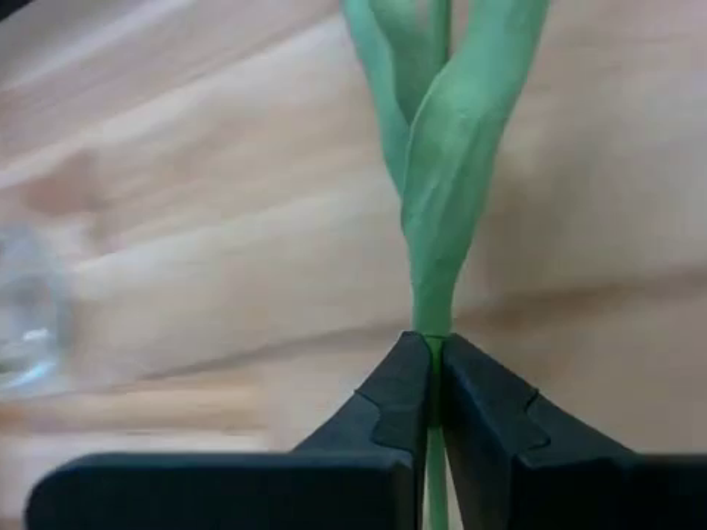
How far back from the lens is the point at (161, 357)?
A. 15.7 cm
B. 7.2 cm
A
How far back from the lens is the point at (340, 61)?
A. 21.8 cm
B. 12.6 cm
B
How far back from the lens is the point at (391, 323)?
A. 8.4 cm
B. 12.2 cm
B
